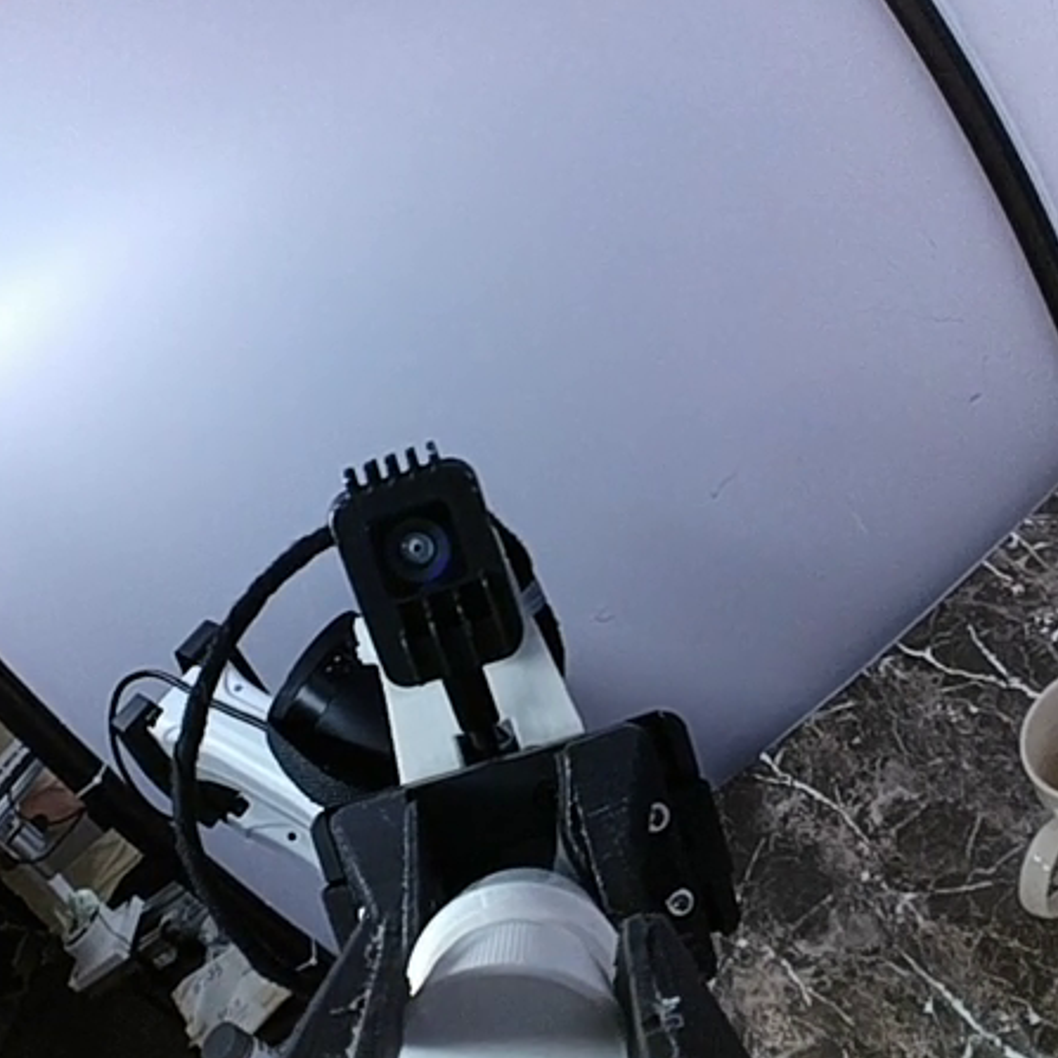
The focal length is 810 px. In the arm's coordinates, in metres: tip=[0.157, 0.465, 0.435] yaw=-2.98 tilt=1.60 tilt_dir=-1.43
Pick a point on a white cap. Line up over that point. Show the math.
White cap: pixel (514, 1014)
Where the gripper would land: (513, 953)
Error right in the image ~ 0.006 m
Error up in the image ~ -0.015 m
Image right, in the arm's axes = (cos(yaw), sin(yaw)) = (cos(-2.98), sin(-2.98)) = (-0.987, -0.161)
Image up, in the arm's axes = (-sin(yaw), cos(yaw)) = (0.161, -0.987)
Move = error right * image right + error up * image up = 0.006 * (-0.987, -0.161) + (-0.015) * (0.161, -0.987) = (-0.008, 0.014) m
New position = tip + move = (0.157, 0.465) + (-0.008, 0.014) = (0.149, 0.479) m
Distance to move = sqrt((-0.008)**2 + 0.014**2) = 0.016 m
Already lined up (within 0.02 m)? 0.016 < 0.02, so yes
